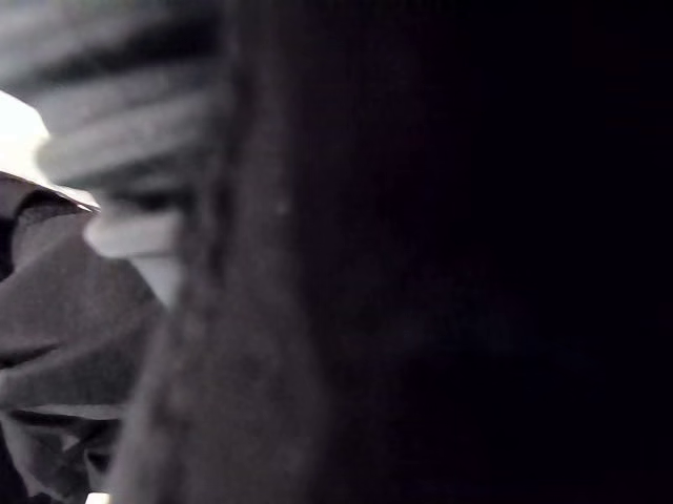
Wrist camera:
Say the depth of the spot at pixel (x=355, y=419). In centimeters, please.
7.1 cm

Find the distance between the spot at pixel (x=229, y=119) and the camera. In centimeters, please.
6.3 cm

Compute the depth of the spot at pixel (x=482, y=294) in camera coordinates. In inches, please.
2.1 in

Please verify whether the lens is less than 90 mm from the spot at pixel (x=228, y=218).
yes

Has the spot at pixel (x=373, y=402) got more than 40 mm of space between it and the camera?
yes

